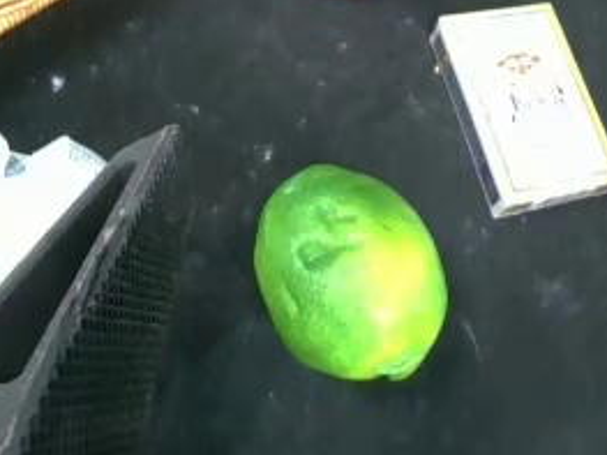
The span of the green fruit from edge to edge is 65 millimeters.
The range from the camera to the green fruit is 246 millimeters.
